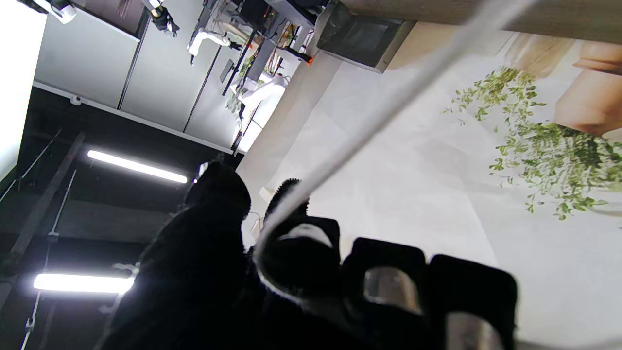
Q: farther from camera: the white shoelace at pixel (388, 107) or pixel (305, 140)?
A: pixel (305, 140)
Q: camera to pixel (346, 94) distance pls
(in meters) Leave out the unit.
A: 0.654
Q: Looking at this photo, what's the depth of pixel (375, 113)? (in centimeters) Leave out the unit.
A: 57.4
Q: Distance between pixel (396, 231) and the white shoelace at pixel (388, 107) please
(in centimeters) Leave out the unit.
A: 26.1
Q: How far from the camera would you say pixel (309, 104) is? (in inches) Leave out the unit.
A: 28.6
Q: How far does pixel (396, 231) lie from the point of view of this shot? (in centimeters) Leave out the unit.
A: 46.6
